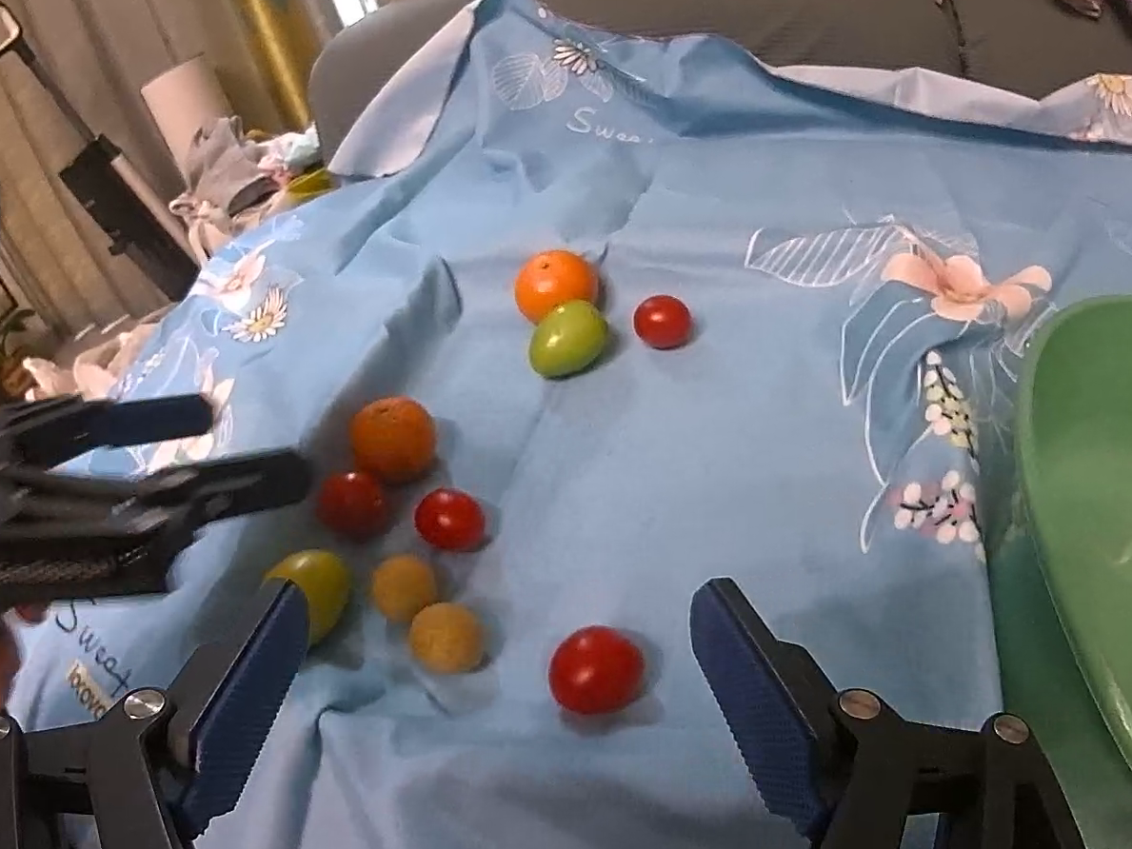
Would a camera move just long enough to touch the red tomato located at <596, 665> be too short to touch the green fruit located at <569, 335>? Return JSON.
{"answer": "yes"}
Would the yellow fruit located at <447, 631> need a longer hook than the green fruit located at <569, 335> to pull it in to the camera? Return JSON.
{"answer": "no"}
